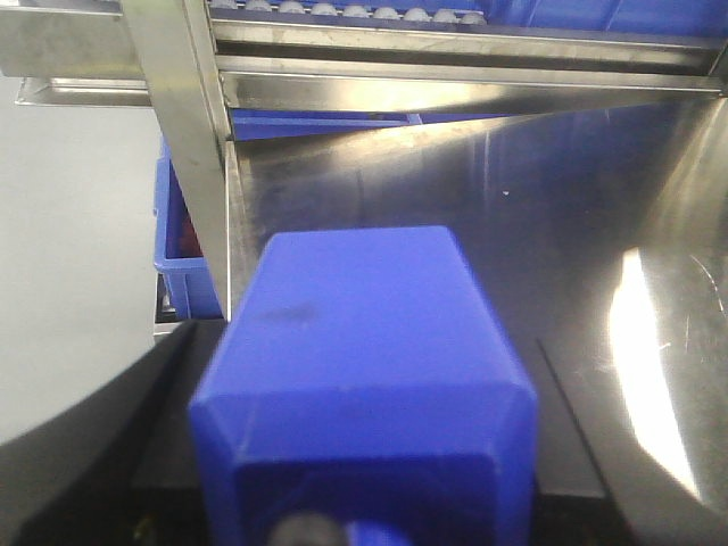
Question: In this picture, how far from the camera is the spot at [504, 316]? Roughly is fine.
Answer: It's 43cm away.

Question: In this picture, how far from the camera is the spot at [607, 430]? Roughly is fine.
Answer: It's 8cm away.

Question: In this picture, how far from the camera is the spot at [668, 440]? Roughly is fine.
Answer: It's 37cm away.

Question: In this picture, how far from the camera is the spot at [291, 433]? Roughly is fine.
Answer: It's 7cm away.

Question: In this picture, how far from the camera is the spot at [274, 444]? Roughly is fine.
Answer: It's 7cm away.

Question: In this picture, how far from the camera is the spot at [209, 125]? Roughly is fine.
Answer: It's 53cm away.

